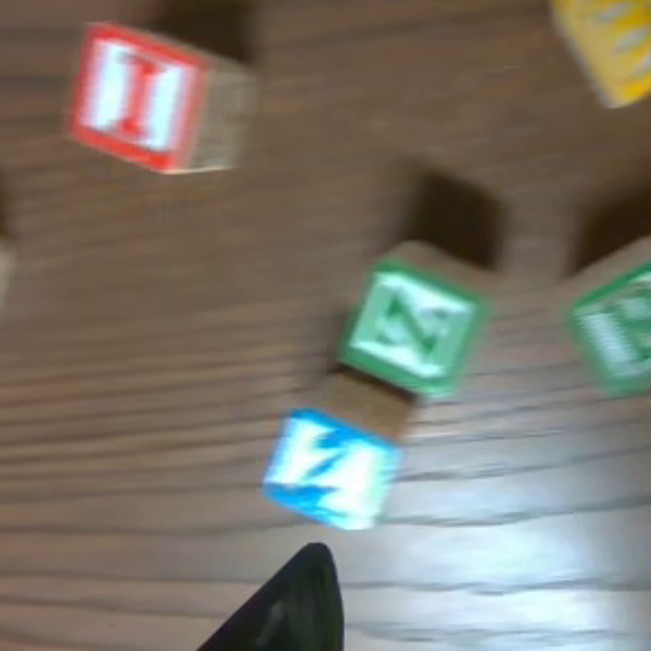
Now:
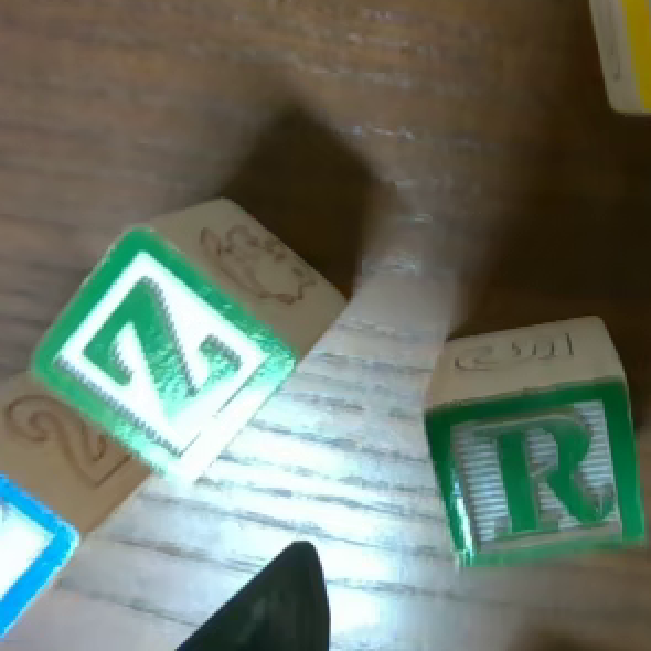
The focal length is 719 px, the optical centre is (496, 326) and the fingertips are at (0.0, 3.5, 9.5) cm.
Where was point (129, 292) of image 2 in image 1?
[384, 296]
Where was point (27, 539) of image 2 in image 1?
[370, 458]
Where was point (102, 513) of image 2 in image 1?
[402, 435]
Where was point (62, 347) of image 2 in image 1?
[352, 339]
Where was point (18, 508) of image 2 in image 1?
[361, 440]
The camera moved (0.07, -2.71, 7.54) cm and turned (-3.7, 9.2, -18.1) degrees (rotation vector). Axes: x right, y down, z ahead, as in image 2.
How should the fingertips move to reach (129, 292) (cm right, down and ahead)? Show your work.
Match in image 1: (384, 296)
Lens distortion: small
Without the rotation = (384, 296) rotated by (3.7, -9.2, 18.1) degrees = (286, 194)
Parallax in x = 286 − 129 = 157 px
Pixels from centre = 286 − 496 = -210 px
Depth = (focal length × move right − pixels from centre × move ahead) ÷ parallax = (719 × 0.07 − (-210) × 7.54) ÷ 157 = (50.33 − (-1583.4)) ÷ 157 = 1633.73 ÷ 157 = 10.4 cm
Right of the camera = (x − centre x) × depth ÷ focal length = (129 − 496) × 10.4 ÷ 719 = -5.3 cm
Down from the camera = (y − centre y) × depth ÷ focal length = (292 − 326) × 10.4 ÷ 719 = -0.5 cm
Offset = (right, down, depth) − fingertips = (-5.3, -0.5, 10.4) − (0.0, 3.5, 9.5) = (-5.3, -4.0, 0.9) cm
Is that point where the fingertips would close? no
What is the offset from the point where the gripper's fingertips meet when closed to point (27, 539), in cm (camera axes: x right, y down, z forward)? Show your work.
Match in image 1: (370, 458)
Lens distortion: small
Without the rotation = (370, 458) rotated by (3.7, -9.2, 18.1) degrees = (220, 350)
Parallax in x = 220 − 27 = 193 px
Pixels from centre = 220 − 496 = -276 px
Depth = (focal length × move right − pixels from centre × move ahead) ÷ parallax = (719 × 0.07 − (-276) × 7.54) ÷ 193 = (50.33 − (-2081.04)) ÷ 193 = 2131.37 ÷ 193 = 11.0 cm
Right of the camera = (x − centre x) × depth ÷ focal length = (27 − 496) × 11.0 ÷ 719 = -7.2 cm
Down from the camera = (y − centre y) × depth ÷ focal length = (539 − 326) × 11.0 ÷ 719 = 3.3 cm
Offset = (right, down, depth) − fingertips = (-7.2, 3.3, 11.0) − (0.0, 3.5, 9.5) = (-7.2, -0.2, 1.5) cm
Is that point where the fingertips would close? no
